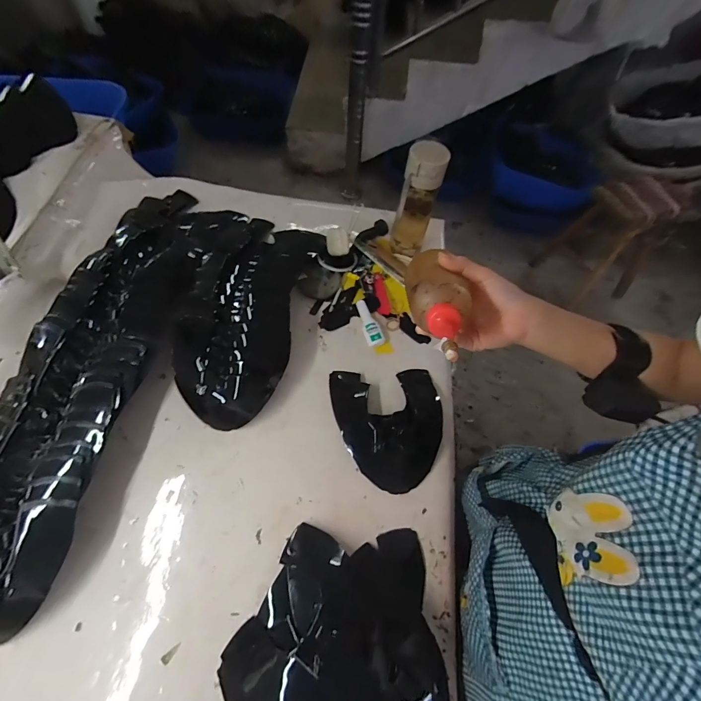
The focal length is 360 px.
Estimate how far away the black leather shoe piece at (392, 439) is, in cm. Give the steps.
Edge pixels: (404, 370), (404, 494)
True size: about 19.4 cm
Size in pixels = 494 - 370 = 124 px
Distance from the camera = focal length * true size / size in pixels = 360 * 19.4 / 124 = 56.3 cm
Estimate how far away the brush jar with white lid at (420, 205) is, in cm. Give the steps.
Edge pixels: (434, 140), (397, 254)
True size: about 22.3 cm
Size in pixels = sqrt((434 - 397)^2 + (254 - 140)^2) = 120 px
Distance from the camera = focal length * true size / size in pixels = 360 * 22.3 / 120 = 66.9 cm
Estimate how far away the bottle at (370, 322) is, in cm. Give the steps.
Edge pixels: (359, 300), (379, 345)
True size: about 9.1 cm
Size in pixels = sqrt((379 - 359)^2 + (345 - 300)^2) = 49 px
Distance from the camera = focal length * true size / size in pixels = 360 * 9.1 / 49 = 66.9 cm
